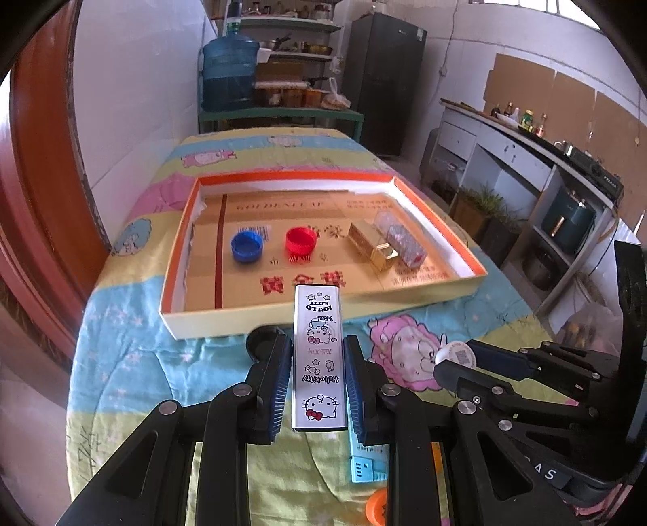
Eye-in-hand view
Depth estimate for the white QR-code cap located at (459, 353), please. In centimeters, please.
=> 14.4 centimeters
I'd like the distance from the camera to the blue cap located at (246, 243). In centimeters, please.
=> 22.8 centimeters
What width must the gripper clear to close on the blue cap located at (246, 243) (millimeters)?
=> 29 millimeters
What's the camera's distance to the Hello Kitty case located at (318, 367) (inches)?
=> 4.3 inches
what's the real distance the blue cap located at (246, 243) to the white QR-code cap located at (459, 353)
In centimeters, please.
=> 20.2 centimeters
